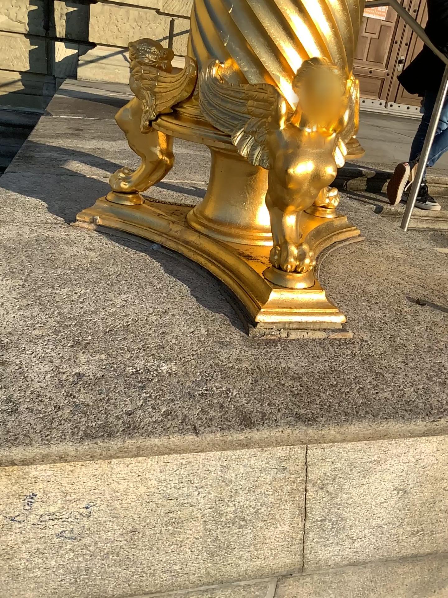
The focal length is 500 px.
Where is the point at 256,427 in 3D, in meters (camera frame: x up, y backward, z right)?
(-0.20, -0.74, 0.05)

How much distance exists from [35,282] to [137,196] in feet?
1.55

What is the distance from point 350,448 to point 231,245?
1.72ft

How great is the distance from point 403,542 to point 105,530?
0.71 m

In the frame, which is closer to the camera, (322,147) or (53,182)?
(322,147)

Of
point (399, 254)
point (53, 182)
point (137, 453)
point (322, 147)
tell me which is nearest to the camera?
point (137, 453)

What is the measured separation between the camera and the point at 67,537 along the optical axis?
0.91 metres

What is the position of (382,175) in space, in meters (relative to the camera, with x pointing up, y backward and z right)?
(0.79, -3.33, 1.07)

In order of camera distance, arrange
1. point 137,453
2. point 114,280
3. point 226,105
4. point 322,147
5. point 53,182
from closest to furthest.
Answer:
point 137,453, point 322,147, point 226,105, point 114,280, point 53,182

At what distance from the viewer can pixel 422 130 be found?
2.83 meters

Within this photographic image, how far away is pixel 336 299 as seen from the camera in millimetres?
1172

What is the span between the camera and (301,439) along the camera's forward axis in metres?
0.75

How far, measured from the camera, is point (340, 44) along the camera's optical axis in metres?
1.07

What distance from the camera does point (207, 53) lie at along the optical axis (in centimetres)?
108

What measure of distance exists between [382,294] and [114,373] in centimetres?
73

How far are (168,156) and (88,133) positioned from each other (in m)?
1.52

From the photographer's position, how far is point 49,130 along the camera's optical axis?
2625mm

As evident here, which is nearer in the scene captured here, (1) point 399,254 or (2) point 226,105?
(2) point 226,105

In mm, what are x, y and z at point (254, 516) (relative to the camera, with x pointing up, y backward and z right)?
(-454, -1007, 63)

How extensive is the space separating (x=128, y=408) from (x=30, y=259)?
0.59 metres

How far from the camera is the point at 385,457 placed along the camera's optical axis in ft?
3.36

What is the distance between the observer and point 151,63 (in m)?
1.30
